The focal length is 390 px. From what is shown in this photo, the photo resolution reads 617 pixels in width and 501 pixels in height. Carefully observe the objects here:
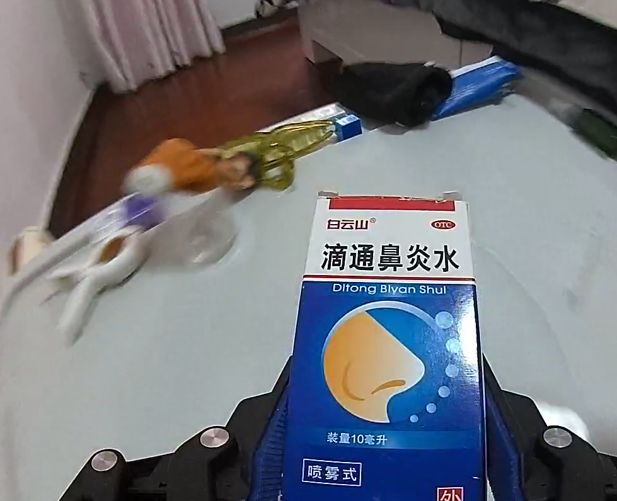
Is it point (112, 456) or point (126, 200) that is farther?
point (126, 200)

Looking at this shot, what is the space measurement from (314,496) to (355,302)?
0.05 metres

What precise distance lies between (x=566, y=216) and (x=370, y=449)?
0.23m

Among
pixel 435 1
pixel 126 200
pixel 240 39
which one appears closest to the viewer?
pixel 126 200

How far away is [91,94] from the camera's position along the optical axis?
1.52m

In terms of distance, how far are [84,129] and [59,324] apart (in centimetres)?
139.9

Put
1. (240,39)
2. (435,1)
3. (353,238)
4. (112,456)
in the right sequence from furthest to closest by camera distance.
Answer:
(240,39) → (435,1) → (353,238) → (112,456)

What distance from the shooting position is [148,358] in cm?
22.4

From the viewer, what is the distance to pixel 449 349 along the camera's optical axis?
0.293ft

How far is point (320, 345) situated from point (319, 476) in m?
0.03

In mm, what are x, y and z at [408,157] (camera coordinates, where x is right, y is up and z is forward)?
(76, 74, 292)

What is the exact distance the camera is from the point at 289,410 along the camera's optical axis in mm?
89

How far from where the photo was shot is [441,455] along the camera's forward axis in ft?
0.25

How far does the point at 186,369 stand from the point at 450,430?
175 millimetres

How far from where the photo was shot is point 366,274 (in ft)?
0.35

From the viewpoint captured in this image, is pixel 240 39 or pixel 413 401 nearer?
pixel 413 401

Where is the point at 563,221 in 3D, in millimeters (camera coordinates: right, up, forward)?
(171, 22, 222)

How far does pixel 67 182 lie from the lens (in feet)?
3.55

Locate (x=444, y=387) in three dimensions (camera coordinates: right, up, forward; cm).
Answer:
(3.1, -3.3, 8.4)

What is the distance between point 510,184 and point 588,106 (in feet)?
0.55

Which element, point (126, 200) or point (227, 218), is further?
point (126, 200)

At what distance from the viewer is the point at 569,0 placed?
25.0 centimetres

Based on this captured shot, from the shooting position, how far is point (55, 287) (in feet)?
0.93
